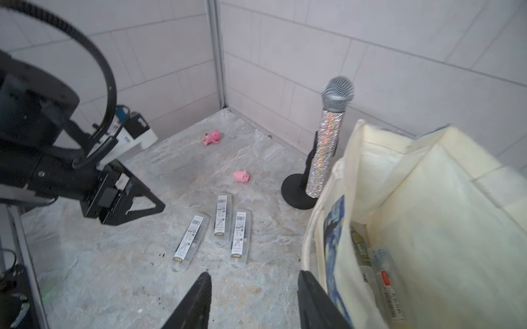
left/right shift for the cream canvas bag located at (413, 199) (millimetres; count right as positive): 277
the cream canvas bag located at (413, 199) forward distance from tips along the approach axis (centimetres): 21.2
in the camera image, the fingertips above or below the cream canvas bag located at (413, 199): below
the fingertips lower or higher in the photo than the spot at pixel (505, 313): higher
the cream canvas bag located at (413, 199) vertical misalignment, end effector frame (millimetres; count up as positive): -94
